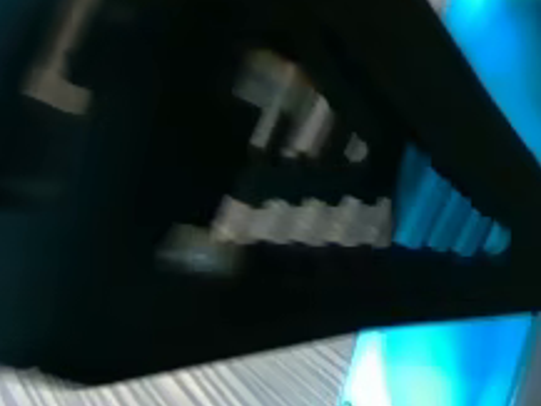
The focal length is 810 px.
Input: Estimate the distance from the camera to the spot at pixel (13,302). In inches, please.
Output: 3.5
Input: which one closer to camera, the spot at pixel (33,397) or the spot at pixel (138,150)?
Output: spot at pixel (138,150)
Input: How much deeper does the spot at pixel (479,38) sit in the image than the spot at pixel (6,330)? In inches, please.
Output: 2.7
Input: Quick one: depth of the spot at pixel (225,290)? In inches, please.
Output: 3.9
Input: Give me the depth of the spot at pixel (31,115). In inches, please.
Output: 3.5
